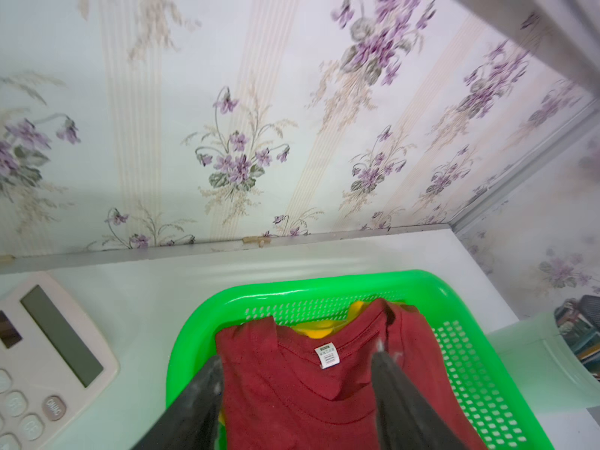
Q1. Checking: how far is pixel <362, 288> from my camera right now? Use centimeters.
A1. 31.1 cm

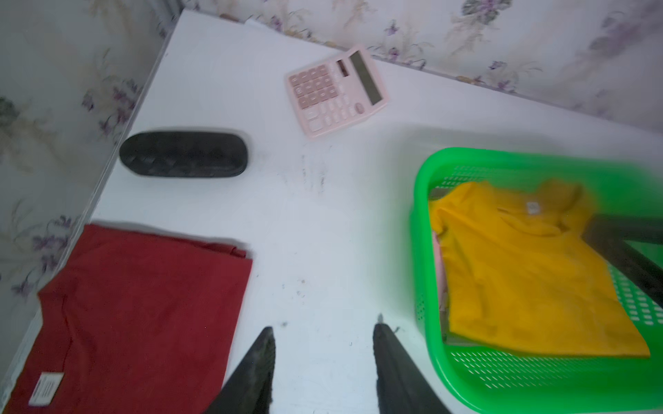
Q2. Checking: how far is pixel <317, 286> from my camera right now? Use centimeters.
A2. 32.1 cm

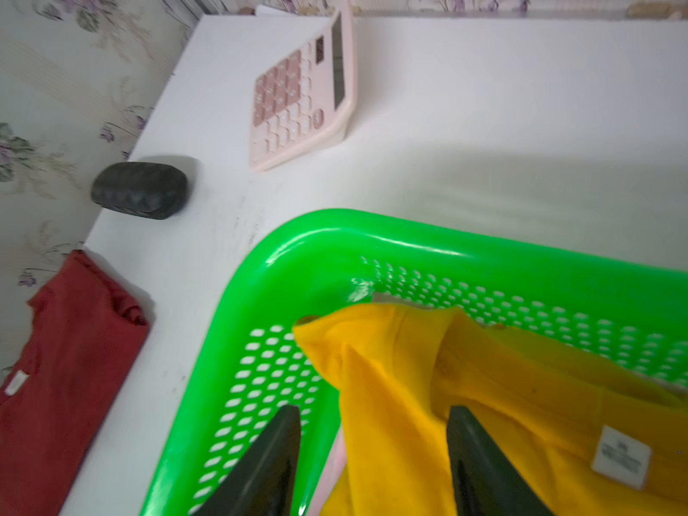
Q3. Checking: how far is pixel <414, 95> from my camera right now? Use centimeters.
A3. 25.3 cm

